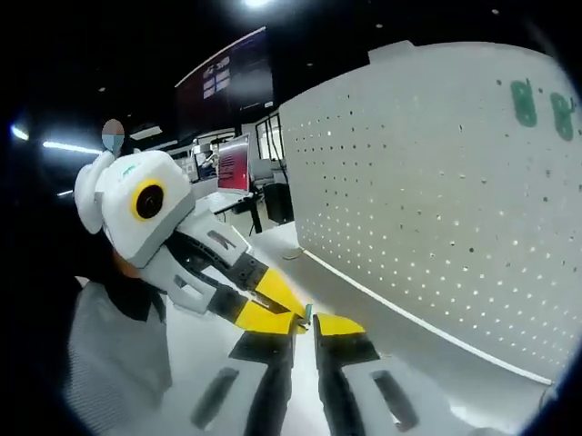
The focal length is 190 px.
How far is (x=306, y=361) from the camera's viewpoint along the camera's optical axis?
0.22m

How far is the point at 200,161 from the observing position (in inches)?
200.30

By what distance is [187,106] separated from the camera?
0.66m

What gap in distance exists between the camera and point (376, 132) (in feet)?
0.71

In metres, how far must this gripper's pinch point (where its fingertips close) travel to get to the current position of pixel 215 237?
0.09

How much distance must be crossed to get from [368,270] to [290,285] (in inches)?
6.48

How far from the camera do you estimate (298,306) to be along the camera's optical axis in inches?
4.99

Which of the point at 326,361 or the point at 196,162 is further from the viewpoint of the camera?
the point at 196,162

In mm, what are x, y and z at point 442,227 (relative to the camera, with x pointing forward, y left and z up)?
(179, -162, -5)

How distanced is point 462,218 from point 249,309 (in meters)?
0.22

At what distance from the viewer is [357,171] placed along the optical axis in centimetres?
26.8

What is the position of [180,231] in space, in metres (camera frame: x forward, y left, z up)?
(0.131, 0.097, -0.007)

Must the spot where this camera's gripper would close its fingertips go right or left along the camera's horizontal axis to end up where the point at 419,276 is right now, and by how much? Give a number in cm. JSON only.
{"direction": "right", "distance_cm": 15.1}

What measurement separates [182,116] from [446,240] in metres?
1.06

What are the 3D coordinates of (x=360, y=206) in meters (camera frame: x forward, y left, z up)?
(0.287, -0.090, 0.025)

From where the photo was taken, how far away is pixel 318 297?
342mm

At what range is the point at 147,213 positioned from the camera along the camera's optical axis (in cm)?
9.1

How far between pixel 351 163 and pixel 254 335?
10.29 inches

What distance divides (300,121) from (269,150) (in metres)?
5.33

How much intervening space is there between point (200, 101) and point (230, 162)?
326mm

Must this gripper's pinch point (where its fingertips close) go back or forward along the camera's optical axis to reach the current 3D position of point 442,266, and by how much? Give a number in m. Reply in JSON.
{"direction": "forward", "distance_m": 0.061}

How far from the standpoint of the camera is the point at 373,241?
0.28 metres

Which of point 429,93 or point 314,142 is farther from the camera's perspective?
point 314,142

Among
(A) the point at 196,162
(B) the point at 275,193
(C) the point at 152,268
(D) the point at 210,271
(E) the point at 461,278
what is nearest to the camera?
(C) the point at 152,268

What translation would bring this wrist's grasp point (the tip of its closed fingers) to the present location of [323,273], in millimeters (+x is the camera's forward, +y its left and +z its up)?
(282, -36, -56)

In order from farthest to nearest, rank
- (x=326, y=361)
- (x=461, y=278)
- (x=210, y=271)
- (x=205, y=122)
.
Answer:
(x=205, y=122), (x=210, y=271), (x=461, y=278), (x=326, y=361)

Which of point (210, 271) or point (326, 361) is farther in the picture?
point (210, 271)
